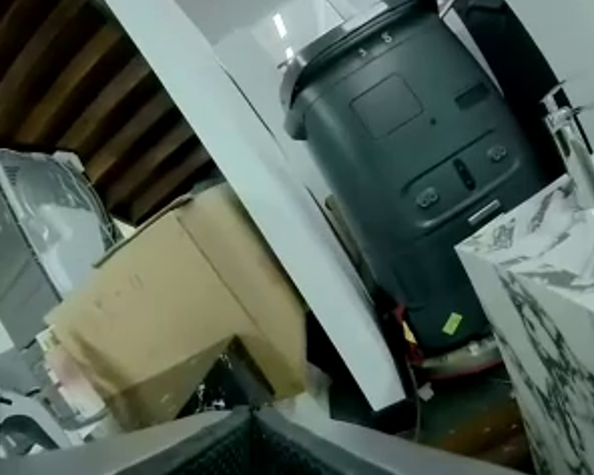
Tell me how far into the scene point (205, 115) sits, measured from the camera. A rough figure will do. Don't use digits.
Answer:
seven hundred sixteen millimetres
Estimate the true distance between point (213, 395) and point (205, 115). A rough figure will do. Don't use digits.
Answer:
six hundred forty-one millimetres
Is the separation between point (213, 125) and the camera under 300 millimetres? Return a boolean.
Answer:
false
How far back from the lens is point (396, 191)? A rough figure will do. Don't use digits.
Answer:
seven hundred seventy-seven millimetres
Looking at this photo, what's the depth of point (213, 395)? A rough figure will do. Don't use digits.
Answer:
four hundred six millimetres
Does point (448, 389) lie beyond 330 millimetres of the camera? Return a boolean.
Answer:
true
